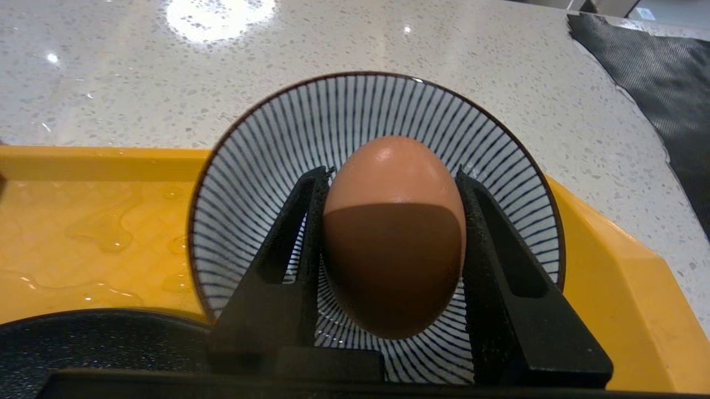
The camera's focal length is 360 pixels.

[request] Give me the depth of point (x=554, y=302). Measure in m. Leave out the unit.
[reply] 0.08
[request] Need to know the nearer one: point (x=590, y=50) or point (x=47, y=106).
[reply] point (x=47, y=106)
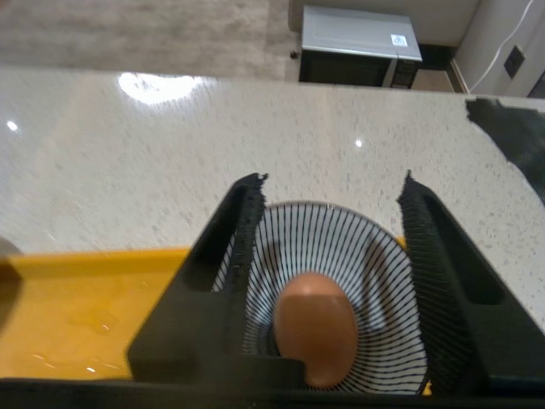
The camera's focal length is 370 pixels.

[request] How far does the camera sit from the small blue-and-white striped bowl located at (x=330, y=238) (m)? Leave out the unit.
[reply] 0.18
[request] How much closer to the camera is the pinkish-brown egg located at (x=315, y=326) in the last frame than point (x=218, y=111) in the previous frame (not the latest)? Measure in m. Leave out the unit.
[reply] 0.03
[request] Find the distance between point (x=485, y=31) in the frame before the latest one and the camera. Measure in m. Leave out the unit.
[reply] 0.26
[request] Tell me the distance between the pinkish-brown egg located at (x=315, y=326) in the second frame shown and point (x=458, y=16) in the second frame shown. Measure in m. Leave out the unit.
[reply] 1.79
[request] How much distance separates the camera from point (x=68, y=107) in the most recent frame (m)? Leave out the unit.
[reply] 0.31
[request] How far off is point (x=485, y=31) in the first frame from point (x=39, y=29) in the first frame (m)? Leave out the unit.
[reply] 0.28
